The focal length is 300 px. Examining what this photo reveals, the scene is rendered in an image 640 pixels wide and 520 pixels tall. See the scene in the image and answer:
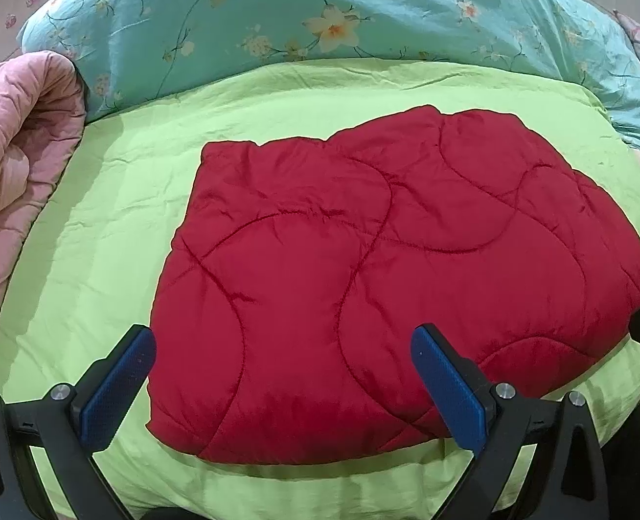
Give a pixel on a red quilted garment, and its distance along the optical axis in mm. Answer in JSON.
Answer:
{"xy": [376, 271], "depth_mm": 199}

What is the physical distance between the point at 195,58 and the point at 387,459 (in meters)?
0.660

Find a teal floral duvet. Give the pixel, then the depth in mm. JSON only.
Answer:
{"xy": [298, 7], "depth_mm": 399}

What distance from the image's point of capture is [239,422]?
156 millimetres

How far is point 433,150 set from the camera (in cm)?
26.2

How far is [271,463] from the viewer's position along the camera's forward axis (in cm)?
16.9

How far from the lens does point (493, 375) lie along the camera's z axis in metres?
0.153

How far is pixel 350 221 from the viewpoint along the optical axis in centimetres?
22.6

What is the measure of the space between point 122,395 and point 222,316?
120 mm

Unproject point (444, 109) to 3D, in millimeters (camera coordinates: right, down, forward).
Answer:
(230, -260, 459)

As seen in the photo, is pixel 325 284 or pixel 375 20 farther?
pixel 375 20

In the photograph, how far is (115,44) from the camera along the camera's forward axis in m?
0.368

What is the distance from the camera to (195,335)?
18.3cm

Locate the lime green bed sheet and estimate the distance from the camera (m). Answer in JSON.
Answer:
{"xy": [102, 222], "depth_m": 0.356}

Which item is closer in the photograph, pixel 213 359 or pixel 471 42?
pixel 213 359

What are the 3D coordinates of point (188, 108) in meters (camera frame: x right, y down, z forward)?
(-0.243, -0.285, 0.479)

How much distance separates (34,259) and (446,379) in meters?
0.546

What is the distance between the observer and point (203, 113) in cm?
47.1

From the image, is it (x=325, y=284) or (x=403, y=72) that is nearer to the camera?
(x=325, y=284)

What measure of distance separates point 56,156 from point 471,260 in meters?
0.703
